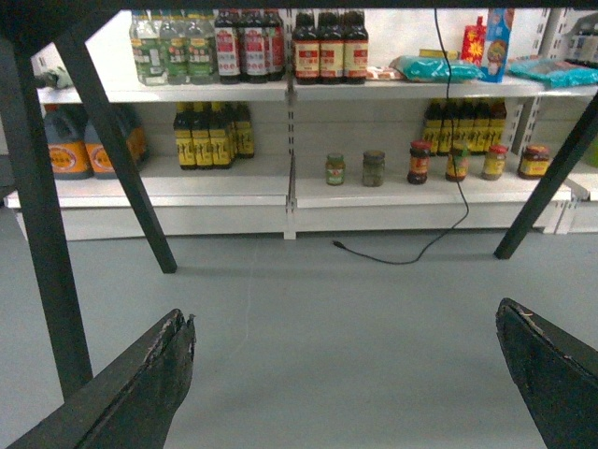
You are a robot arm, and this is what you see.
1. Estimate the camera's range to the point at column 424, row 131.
147.0 centimetres
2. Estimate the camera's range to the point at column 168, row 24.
109.9 centimetres
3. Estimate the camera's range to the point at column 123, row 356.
8.0 centimetres
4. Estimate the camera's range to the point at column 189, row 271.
115.6 centimetres
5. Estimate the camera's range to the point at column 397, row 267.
117.2 centimetres
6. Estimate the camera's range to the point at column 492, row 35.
110.4 centimetres
